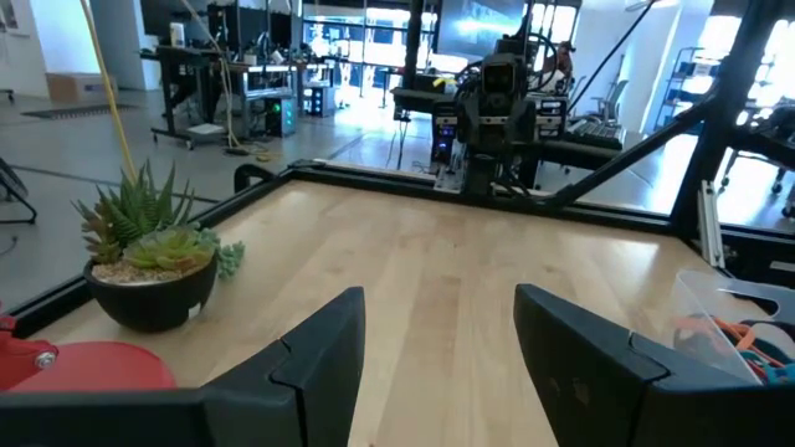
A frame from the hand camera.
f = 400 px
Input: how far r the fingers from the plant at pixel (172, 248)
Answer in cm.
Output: 29.4 cm
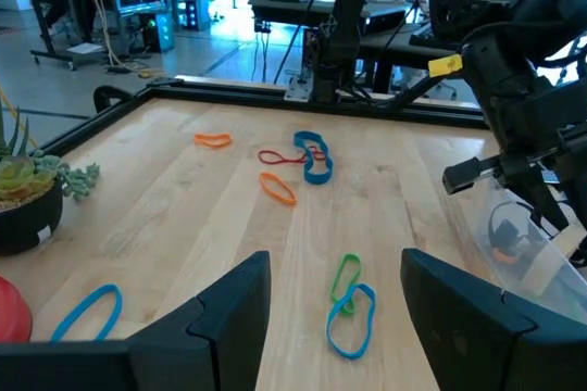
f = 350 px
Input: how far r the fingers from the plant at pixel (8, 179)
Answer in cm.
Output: 33.3 cm
